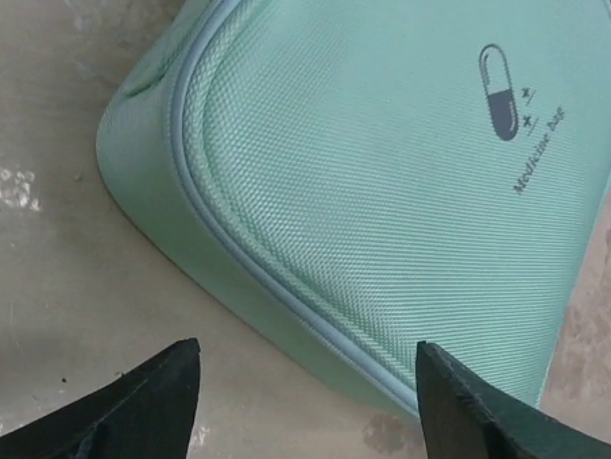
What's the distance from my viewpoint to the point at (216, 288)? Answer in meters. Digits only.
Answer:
0.219
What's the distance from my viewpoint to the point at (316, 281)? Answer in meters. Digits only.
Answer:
0.168
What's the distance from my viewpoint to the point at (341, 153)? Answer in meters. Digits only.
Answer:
0.173
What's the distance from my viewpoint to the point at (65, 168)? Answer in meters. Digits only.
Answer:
0.208
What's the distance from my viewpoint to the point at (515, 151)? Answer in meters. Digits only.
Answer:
0.225
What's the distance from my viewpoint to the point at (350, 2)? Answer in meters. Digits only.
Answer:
0.178
